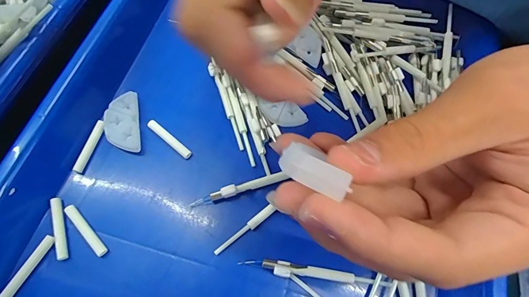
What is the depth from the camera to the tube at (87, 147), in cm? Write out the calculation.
Opposite edges: (102, 120), (76, 172)
Physical size parallel to the image plane ≈ 3.5 cm
Apparent size = sqrt((102 - 76)^2 + (172 - 120)^2) = 58 px
Focal length ≈ 320 px
Distance = focal length * physical size / apparent size = 320 * 3.5 / 58 = 19.3 cm
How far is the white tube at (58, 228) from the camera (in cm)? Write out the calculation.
Opposite edges: (55, 197), (63, 260)
Physical size parallel to the image plane ≈ 3.4 cm
Apparent size = sqrt((63 - 55)^2 + (260 - 197)^2) = 64 px
Distance = focal length * physical size / apparent size = 320 * 3.4 / 64 = 17.0 cm
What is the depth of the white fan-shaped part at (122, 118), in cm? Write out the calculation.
Opposite edges: (128, 91), (132, 152)
Physical size parallel to the image plane ≈ 3.8 cm
Apparent size = sqrt((132 - 128)^2 + (152 - 91)^2) = 61 px
Distance = focal length * physical size / apparent size = 320 * 3.8 / 61 = 19.9 cm
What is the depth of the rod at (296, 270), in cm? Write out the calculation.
Opposite edges: (238, 263), (353, 282)
Physical size parallel to the image plane ≈ 6.1 cm
Apparent size = sqrt((353 - 238)^2 + (282 - 263)^2) = 117 px
Distance = focal length * physical size / apparent size = 320 * 6.1 / 117 = 16.7 cm
